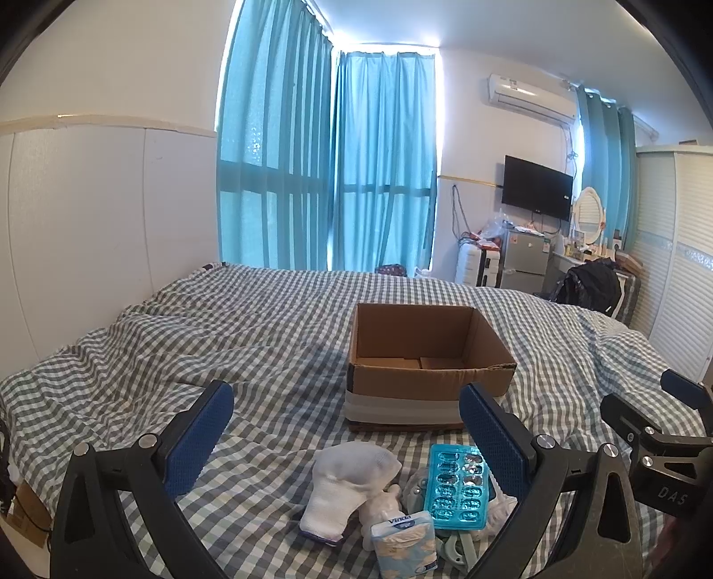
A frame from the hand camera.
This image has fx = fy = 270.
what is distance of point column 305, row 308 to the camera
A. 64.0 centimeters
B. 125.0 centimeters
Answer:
A
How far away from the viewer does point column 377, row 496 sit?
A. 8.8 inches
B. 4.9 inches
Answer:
A
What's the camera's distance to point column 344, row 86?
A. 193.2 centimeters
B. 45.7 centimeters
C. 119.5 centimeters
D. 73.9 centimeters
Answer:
A
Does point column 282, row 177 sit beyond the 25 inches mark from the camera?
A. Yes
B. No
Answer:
A
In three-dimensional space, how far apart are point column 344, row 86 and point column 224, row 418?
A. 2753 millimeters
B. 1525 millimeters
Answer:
A
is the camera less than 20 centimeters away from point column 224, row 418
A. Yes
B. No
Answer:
A
